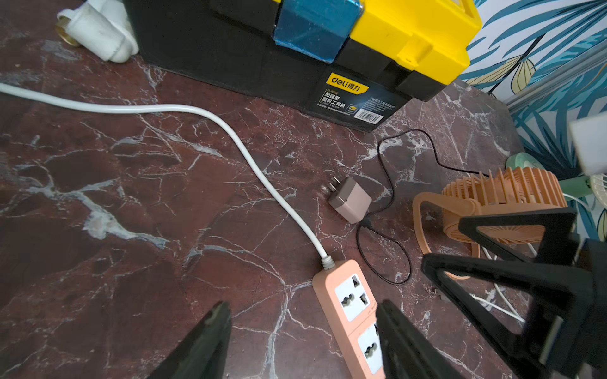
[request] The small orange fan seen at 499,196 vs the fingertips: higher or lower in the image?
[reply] Higher
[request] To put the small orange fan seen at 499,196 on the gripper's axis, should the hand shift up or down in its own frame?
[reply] Down
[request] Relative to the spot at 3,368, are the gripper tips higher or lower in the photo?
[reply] Higher
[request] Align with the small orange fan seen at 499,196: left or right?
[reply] Right
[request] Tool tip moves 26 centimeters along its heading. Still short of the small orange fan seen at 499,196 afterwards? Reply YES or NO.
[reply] NO
